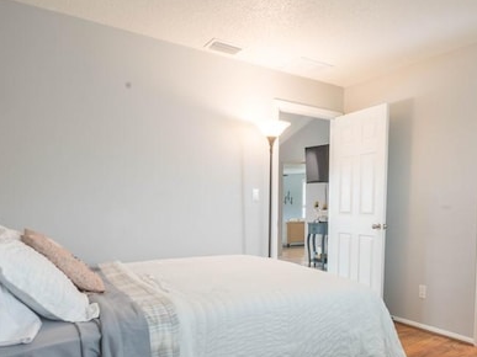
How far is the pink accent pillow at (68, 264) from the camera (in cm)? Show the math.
Opposite edges: (24, 229), (102, 293)
True size ~ 47.1 cm
Size in the image = sqrt((102 - 24)**2 + (293 - 229)**2) = 101 px
Focal length ~ 400 px
Depth = focal length * true size / size in the image = 400 * 47.1 / 101 = 186.5 cm
